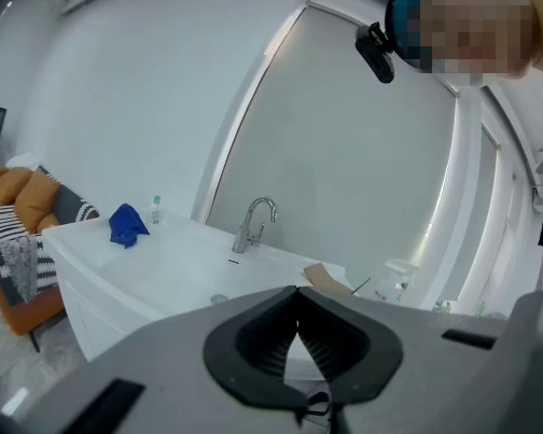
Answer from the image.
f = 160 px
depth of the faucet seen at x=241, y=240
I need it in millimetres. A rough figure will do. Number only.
675

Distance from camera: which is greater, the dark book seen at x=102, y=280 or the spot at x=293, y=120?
not in frame

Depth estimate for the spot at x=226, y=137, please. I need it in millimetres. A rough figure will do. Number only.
799

